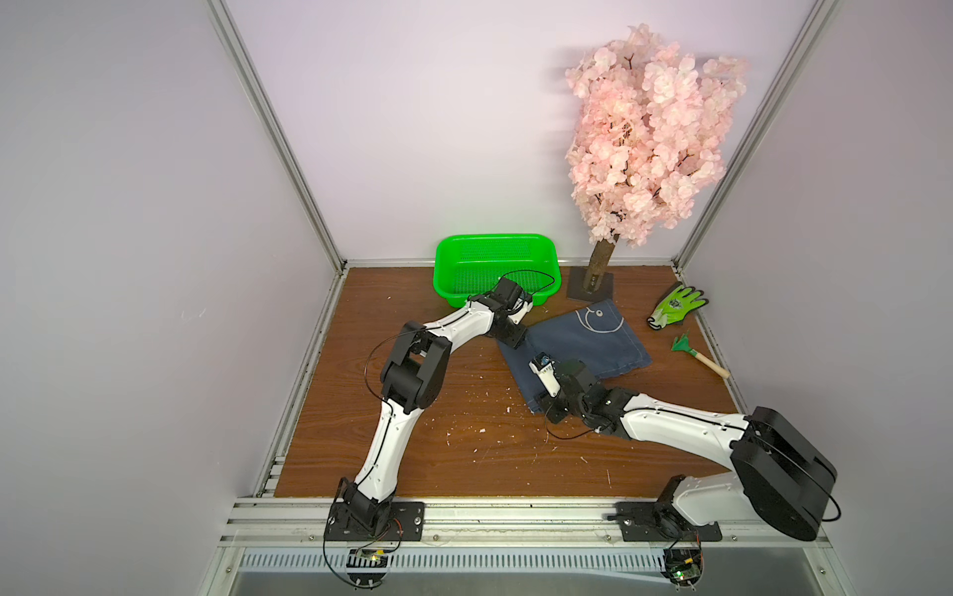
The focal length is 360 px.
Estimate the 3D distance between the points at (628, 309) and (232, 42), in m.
1.17
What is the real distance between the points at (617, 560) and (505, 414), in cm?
36.2
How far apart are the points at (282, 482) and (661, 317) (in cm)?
107.3
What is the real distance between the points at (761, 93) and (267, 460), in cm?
147.7
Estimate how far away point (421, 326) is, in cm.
62.4
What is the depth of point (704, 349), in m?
1.02
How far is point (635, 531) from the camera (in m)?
0.73
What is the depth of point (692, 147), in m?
0.78
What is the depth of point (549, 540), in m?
0.74
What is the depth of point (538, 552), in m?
0.72
